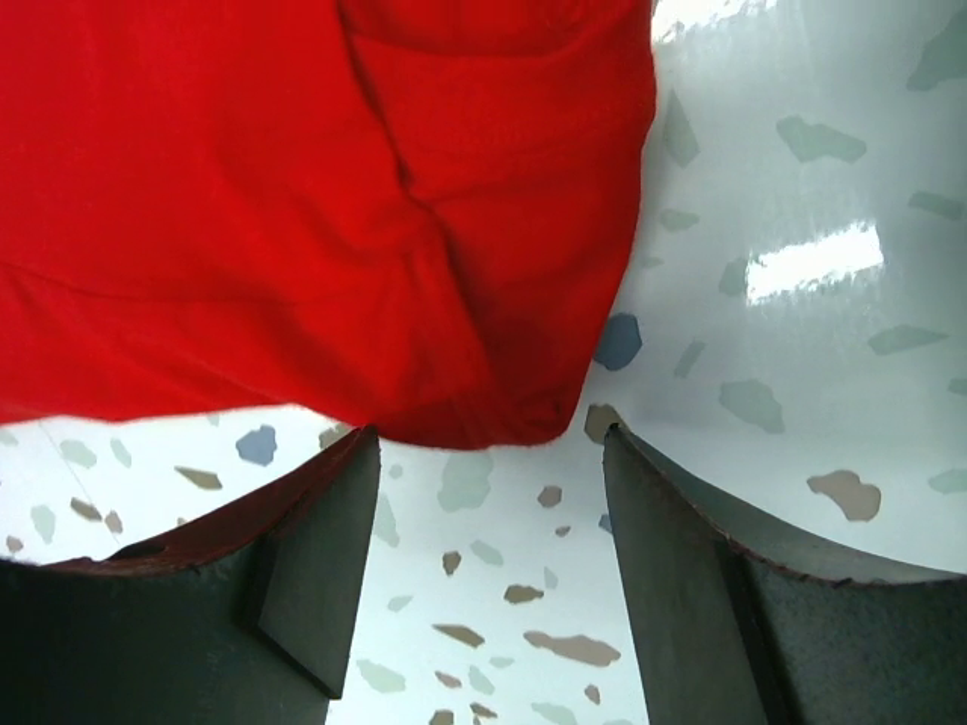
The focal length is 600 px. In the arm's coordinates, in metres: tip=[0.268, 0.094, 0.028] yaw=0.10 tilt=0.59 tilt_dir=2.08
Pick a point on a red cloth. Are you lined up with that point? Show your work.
Red cloth: pixel (357, 210)
Going straight down, the gripper lands at: (494, 435)
Gap right in the image ≈ -0.036 m
Gap up in the image ≈ 0.055 m
Image right, in the arm's axes = (cos(yaw), sin(yaw)) = (cos(0.10), sin(0.10)) = (0.995, 0.100)
Image up, in the arm's axes = (-sin(yaw), cos(yaw)) = (-0.100, 0.995)
Move = gap right * image right + gap up * image up = -0.036 * (0.995, 0.100) + 0.055 * (-0.100, 0.995) = (-0.041, 0.051) m
New position = tip + move = (0.268, 0.094) + (-0.041, 0.051) = (0.227, 0.145) m
Length of the move = sqrt((-0.041)^2 + 0.051^2) = 0.065 m
Lined up (within 0.02 m)? 0.065 >= 0.02, so no
